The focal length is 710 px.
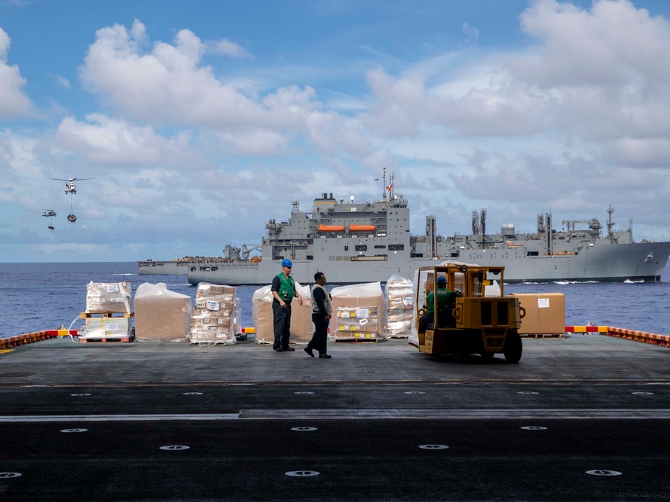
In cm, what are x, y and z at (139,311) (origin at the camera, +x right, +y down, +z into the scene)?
(-530, 165, 1909)

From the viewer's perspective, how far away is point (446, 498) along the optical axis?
5103mm

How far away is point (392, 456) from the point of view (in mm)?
6430

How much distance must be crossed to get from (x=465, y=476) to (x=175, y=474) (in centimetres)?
236

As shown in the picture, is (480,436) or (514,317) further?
(514,317)

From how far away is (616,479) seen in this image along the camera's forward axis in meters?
5.66

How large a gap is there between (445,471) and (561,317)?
603 inches

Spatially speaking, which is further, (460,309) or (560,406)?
(460,309)

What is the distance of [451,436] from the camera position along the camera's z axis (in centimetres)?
736

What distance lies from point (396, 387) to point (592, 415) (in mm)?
3314

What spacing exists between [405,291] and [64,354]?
8973 millimetres

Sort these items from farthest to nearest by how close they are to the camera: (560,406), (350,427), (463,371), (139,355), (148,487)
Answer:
(139,355)
(463,371)
(560,406)
(350,427)
(148,487)

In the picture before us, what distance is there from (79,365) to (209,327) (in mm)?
4793

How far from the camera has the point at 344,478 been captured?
5.68m

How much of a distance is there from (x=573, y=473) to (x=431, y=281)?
35.6 feet

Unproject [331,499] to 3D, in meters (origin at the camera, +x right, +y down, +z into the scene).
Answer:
(-0.02, 1.80, 5.10)

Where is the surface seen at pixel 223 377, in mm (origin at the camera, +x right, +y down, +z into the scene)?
(-1928, 2190, 12200)

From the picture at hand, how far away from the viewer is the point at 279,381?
1171cm

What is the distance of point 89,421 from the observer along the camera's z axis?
8.23m

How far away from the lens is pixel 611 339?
1976 centimetres

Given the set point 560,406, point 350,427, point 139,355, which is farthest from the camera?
point 139,355

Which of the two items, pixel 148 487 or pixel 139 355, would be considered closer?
pixel 148 487

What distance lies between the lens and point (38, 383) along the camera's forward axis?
11.4 m
